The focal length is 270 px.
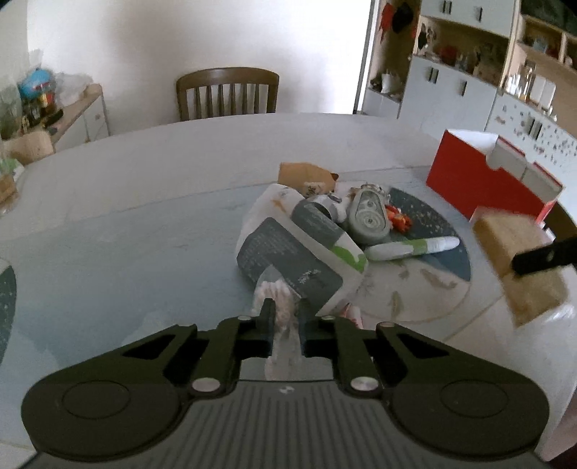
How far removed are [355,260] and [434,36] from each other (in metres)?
2.988

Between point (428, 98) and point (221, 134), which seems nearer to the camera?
point (221, 134)

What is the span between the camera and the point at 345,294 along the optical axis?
0.210 m

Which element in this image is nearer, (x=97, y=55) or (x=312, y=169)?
(x=312, y=169)

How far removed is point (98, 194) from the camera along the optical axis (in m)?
0.345

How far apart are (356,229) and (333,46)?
4.102 ft

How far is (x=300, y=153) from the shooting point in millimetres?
467

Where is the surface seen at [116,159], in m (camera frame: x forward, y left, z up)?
(0.422, 0.323, 0.154)

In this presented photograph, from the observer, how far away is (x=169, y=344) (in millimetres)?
81

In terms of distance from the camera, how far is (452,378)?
0.053 metres

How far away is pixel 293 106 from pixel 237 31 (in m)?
0.496

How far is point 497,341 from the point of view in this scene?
22.0 cm

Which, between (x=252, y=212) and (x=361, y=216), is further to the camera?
(x=361, y=216)

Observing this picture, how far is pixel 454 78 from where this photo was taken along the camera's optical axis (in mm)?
1662

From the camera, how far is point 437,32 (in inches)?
70.28

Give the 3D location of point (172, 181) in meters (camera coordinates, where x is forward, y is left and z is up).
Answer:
(0.376, 0.173, 0.090)

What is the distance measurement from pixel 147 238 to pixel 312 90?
4.149 ft

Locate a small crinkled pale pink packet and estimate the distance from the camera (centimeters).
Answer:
[280,292], 15.1 centimeters
